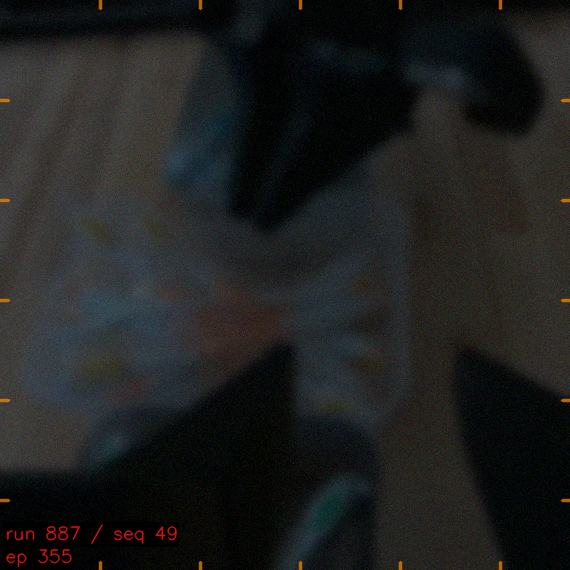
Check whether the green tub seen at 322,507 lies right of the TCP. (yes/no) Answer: No
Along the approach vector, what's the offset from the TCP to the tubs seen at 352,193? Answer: 8.7 inches
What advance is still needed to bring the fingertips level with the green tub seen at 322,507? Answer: 4.3 inches
